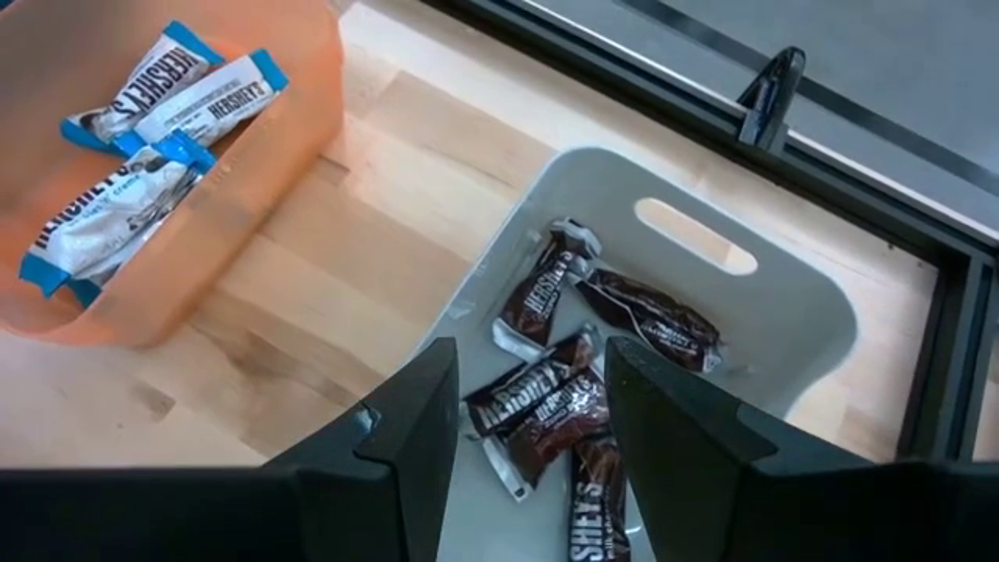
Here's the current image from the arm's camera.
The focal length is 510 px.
Operator: Swiping the dark brown candy near x=632, y=305 away from the gripper: left or right, from the camera's view?
Robot: right
Operator: If the gripper moved sideways into the dark brown candy near x=632, y=305, which side of the gripper, left or right, would lead into the contact, as the camera sees it?
Robot: right
